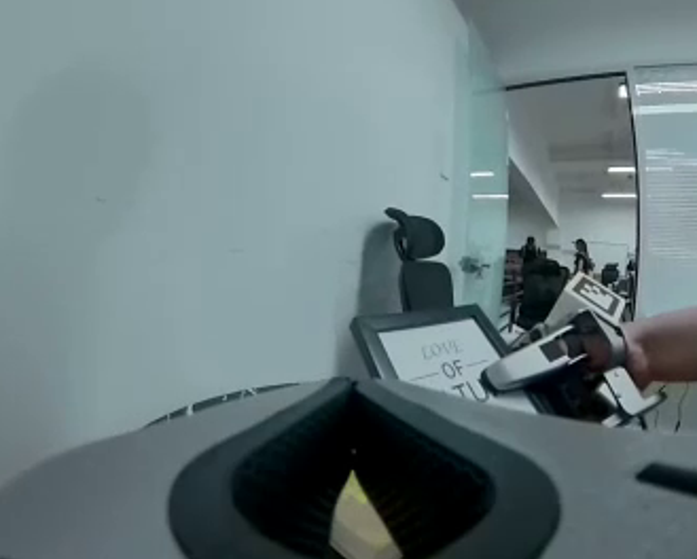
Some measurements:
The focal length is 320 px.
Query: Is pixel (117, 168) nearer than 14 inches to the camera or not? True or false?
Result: false
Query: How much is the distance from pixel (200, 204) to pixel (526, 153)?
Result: 158.2 inches
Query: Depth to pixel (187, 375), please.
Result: 24.5 inches
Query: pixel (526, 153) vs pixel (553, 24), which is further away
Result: pixel (526, 153)
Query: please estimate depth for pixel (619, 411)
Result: 9.1 inches
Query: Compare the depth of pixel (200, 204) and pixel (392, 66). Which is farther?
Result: pixel (392, 66)
